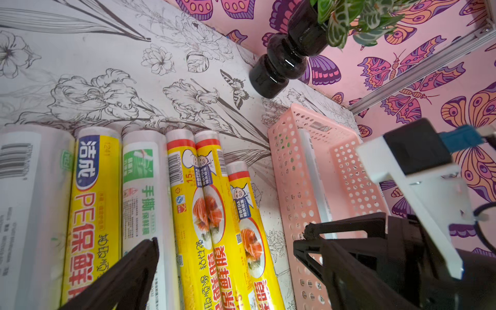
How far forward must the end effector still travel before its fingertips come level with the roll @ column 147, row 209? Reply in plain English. Measured along the approach axis, the fingertips are short of the roll @ column 147, row 209 by 68 mm.
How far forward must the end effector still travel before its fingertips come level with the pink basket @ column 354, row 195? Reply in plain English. The along-axis distance from the fingertips to the pink basket @ column 354, row 195 works out to 268 mm.
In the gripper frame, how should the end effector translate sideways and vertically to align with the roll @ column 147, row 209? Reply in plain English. To line the gripper up with the roll @ column 147, row 209 in its own frame, it should move 92 mm left and 38 mm down.
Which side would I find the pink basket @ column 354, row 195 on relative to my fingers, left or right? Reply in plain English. In the photo, the pink basket @ column 354, row 195 is found to the right of the gripper.
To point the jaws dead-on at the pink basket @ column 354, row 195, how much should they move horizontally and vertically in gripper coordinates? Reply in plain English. The sideways and vertical offset from the gripper's axis to the pink basket @ column 354, row 195 is 277 mm right and 189 mm down.
